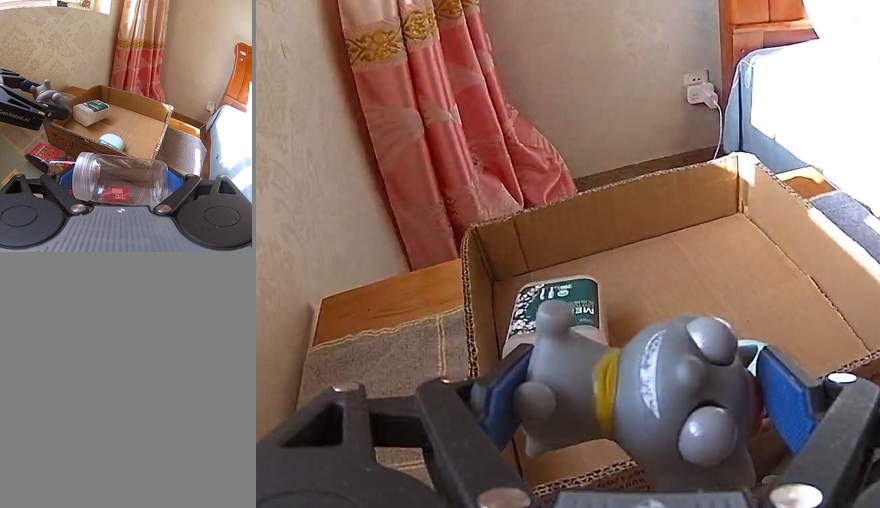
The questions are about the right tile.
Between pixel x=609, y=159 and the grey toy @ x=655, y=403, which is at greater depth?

pixel x=609, y=159

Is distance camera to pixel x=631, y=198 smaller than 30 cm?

no

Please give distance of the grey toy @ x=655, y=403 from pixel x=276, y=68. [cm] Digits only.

57.1

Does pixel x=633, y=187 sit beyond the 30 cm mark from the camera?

yes

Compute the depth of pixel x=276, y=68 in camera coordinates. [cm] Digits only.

47.7

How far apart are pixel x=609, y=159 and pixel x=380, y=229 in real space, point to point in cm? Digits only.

89.6

